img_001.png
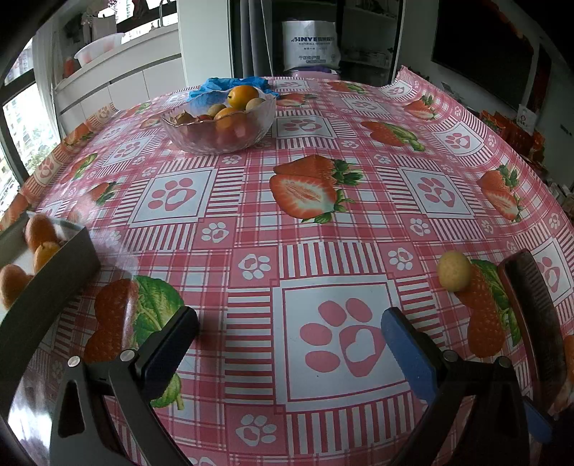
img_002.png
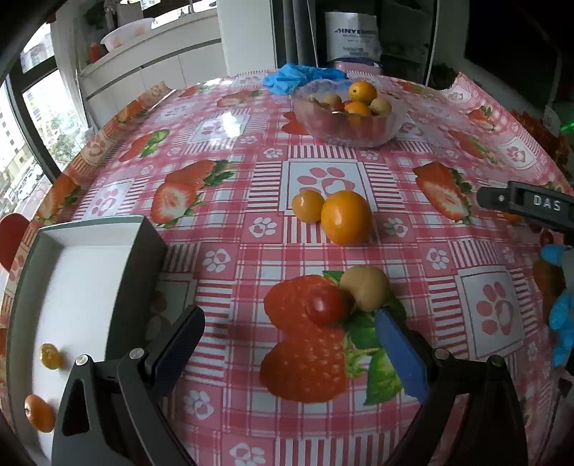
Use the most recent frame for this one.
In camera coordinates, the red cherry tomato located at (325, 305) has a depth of 10 centimetres.
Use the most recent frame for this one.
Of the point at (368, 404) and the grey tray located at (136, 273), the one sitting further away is the grey tray located at (136, 273).
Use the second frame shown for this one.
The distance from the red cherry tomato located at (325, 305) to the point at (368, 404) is 6 centimetres.
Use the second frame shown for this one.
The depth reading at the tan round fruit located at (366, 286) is 10 centimetres.
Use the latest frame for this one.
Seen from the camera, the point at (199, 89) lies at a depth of 38 centimetres.
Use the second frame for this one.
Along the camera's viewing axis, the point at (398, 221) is 15 centimetres out.
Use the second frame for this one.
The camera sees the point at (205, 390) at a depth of 10 centimetres.
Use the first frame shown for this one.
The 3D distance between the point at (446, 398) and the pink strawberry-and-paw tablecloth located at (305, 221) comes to 13 centimetres.
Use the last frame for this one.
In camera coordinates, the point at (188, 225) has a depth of 16 centimetres.
